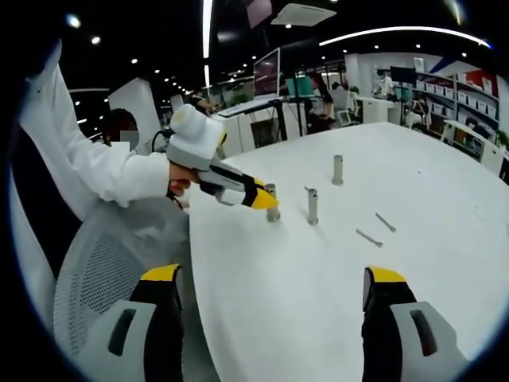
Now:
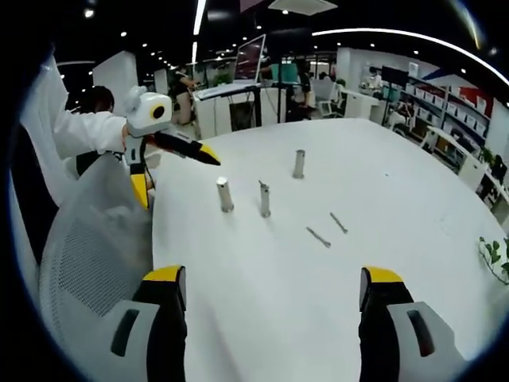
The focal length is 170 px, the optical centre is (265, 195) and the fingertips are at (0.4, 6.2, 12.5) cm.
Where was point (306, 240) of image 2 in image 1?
[357, 242]
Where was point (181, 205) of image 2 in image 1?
[222, 219]
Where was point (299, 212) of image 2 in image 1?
[345, 215]
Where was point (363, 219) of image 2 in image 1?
[407, 216]
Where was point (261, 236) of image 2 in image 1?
[311, 243]
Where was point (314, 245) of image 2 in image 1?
[366, 246]
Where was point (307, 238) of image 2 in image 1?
[358, 240]
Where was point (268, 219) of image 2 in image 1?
[316, 226]
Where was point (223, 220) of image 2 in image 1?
[270, 229]
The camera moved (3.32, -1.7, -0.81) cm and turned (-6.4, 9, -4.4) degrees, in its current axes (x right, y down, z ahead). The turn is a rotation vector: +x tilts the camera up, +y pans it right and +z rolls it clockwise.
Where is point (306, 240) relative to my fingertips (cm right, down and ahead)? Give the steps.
Match in image 1: (357, 242)
Lens distortion: too large to triangulate
Depth: about 25.6 cm
Right of the camera: about 6.5 cm
Down from the camera: about 7.2 cm
From the fingertips = (right, down, depth) - fingertips = (6.5, 7.2, 25.6) - (0.4, 6.2, 12.5) = (6.1, 1.0, 13.1) cm
Between the fingers? no
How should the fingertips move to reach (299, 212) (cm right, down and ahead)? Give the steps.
Match in image 1: (345, 215)
Lens distortion: too large to triangulate
Depth: about 30.3 cm
Right of the camera = (x - centre x) * depth / focal length = (299 - 265) * 30.3 / 170 = 6.1 cm
Down from the camera = (y - centre y) * depth / focal length = (212 - 195) * 30.3 / 170 = 3.0 cm
From the fingertips = (right, down, depth) - fingertips = (6.1, 3.0, 30.3) - (0.4, 6.2, 12.5) = (5.7, -3.2, 17.8) cm
Between the fingers? no
